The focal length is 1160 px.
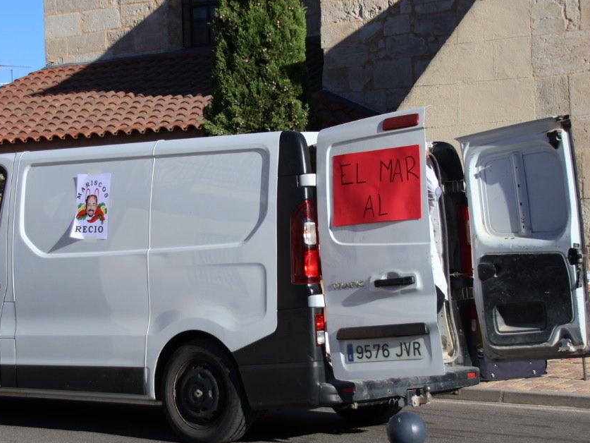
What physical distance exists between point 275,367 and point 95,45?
14.3 meters

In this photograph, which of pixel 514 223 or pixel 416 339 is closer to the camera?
pixel 416 339

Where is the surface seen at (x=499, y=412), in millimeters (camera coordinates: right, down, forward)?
(1682, 1574, 9606)

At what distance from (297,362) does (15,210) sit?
2709 millimetres

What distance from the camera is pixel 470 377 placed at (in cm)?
803

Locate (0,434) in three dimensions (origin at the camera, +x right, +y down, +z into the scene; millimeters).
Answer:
(-2279, 1651, 8786)

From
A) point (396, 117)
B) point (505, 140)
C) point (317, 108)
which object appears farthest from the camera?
point (317, 108)

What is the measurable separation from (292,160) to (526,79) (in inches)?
245

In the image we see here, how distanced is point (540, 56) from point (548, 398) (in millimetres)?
4591

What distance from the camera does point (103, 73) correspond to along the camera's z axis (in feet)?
65.8

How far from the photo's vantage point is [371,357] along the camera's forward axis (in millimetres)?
7468

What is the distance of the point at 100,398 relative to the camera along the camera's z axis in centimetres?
848

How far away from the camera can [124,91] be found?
1879 centimetres

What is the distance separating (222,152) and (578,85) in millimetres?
6185

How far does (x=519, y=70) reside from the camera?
43.4 ft

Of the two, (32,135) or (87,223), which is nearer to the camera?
(87,223)

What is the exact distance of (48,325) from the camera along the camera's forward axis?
866 centimetres

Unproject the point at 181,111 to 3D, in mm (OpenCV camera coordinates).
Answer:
(-1696, -1637, 17231)

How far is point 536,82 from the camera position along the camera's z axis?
43.1ft

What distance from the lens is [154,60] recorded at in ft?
65.9

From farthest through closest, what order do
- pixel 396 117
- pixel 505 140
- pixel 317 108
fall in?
pixel 317 108 > pixel 505 140 > pixel 396 117

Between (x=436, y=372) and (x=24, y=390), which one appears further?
(x=24, y=390)

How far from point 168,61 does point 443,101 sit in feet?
24.4
